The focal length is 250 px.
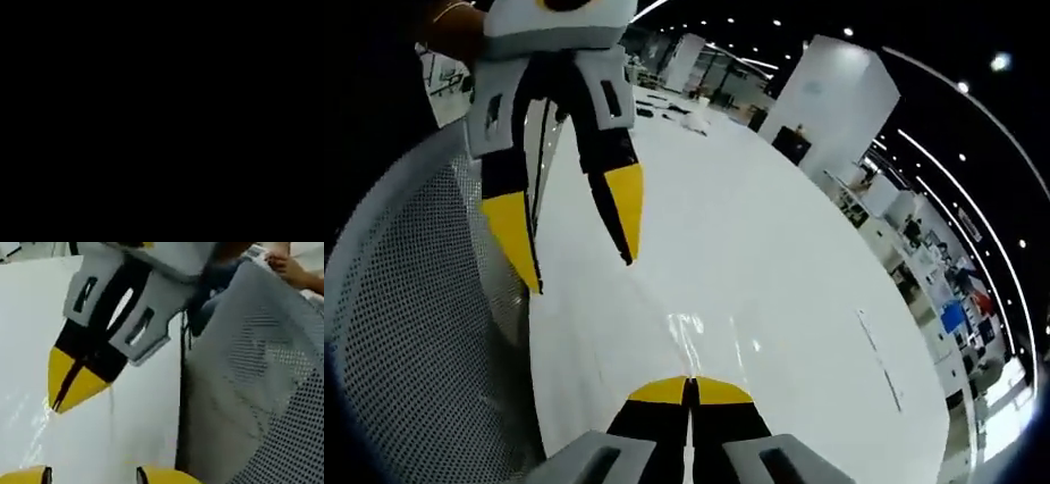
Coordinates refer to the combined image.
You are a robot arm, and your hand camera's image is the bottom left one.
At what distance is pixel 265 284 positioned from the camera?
249 mm

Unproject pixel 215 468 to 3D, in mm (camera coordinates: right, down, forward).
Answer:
(59, 104, 237)

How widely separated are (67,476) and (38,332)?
293 mm

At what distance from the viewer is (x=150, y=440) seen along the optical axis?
0.269 metres

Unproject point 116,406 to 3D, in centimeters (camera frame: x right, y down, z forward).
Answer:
(-5.3, 5.3, 30.3)

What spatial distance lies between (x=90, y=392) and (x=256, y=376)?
0.164 metres

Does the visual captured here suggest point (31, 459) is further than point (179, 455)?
No

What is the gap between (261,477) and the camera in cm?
18.7

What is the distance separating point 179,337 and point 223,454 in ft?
0.733

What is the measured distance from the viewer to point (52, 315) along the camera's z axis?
46.9 centimetres

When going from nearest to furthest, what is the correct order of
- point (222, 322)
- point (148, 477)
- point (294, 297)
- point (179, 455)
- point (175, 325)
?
point (148, 477) → point (294, 297) → point (179, 455) → point (222, 322) → point (175, 325)

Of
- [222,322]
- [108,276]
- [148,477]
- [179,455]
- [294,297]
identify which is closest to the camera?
[148,477]

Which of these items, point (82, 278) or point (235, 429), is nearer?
point (82, 278)

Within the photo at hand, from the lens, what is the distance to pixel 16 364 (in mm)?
352

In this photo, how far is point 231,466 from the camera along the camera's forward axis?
0.223 metres

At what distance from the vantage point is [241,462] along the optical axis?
0.707 feet

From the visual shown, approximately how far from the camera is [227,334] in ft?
0.973

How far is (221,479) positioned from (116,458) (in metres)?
0.109

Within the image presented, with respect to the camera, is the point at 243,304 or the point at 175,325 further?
the point at 175,325

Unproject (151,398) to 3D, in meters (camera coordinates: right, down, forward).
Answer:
(-0.012, 0.044, 0.315)

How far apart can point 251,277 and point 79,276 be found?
0.199 metres

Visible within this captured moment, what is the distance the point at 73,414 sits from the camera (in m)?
0.289

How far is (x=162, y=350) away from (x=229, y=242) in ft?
0.753
